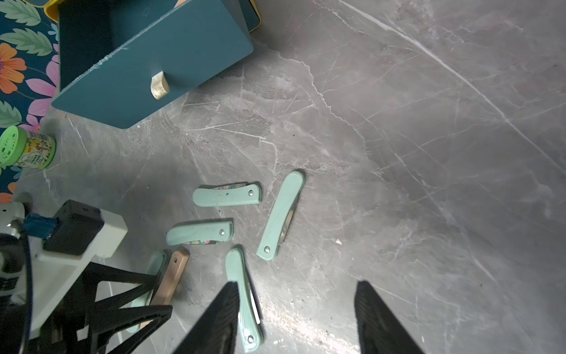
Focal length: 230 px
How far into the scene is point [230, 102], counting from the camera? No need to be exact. roughly 32 centimeters
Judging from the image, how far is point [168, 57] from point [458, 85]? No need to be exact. roughly 28 centimeters
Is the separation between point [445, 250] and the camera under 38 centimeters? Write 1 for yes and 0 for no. 1
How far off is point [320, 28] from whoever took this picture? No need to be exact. roughly 29 centimeters
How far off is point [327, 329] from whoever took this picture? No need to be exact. roughly 22 centimeters
